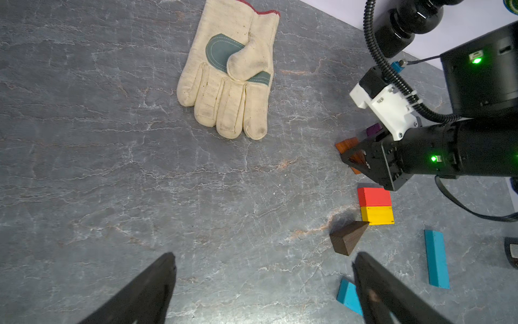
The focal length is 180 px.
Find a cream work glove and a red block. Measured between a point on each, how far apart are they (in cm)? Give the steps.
Cream work glove: at (227, 73), depth ≈ 27.2 cm
Red block: at (371, 196), depth ≈ 31.6 cm
Offset across the image ≈ 30.1 cm
Depth offset = 31.6 - 27.2 = 4.4 cm
Straight-line distance = √(offset across the image² + depth offset²) = √(30.1² + 4.4²) = 30.4 cm
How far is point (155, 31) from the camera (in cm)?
27.7
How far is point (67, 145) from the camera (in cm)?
20.9
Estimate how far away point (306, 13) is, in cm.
40.2
